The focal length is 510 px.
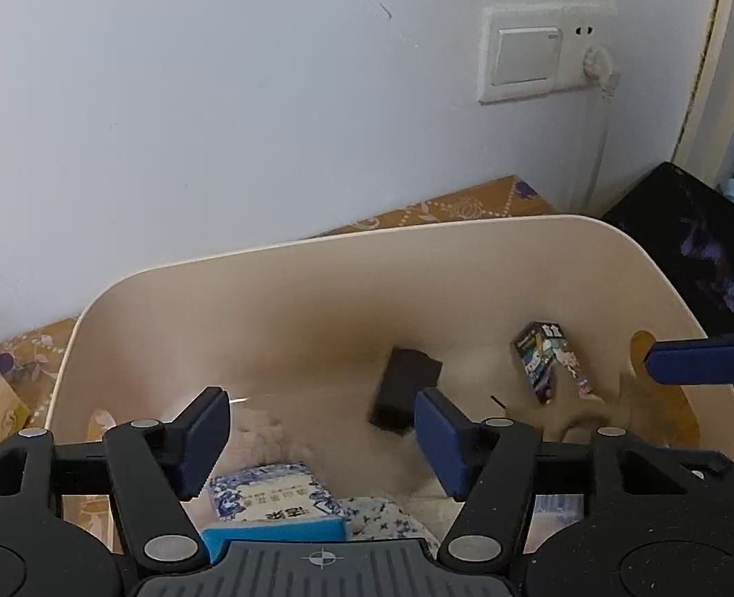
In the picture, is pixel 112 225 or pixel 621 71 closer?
pixel 112 225

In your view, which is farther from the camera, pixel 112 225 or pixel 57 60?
pixel 112 225

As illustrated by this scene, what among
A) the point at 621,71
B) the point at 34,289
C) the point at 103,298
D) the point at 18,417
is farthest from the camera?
the point at 621,71

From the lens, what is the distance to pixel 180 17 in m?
0.27

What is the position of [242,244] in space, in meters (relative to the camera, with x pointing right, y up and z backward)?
(-0.101, 0.044, -0.417)

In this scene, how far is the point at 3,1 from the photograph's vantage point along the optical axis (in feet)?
0.68

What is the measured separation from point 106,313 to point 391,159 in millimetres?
273

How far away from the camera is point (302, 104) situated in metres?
0.36

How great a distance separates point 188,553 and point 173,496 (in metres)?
0.02

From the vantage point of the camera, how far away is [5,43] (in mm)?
226

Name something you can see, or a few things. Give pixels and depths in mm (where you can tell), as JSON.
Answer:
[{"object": "bin", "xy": [326, 266], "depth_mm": 266}, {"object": "cube", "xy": [405, 390]}]

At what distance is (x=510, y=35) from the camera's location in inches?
15.08

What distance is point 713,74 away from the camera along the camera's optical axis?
538 mm

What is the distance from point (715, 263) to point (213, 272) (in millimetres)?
537

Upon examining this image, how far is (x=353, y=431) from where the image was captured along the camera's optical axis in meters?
0.31

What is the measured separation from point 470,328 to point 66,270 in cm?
29.9

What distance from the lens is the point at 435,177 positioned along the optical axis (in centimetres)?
46.3

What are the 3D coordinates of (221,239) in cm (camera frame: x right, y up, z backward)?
(-11.6, 4.7, -40.4)
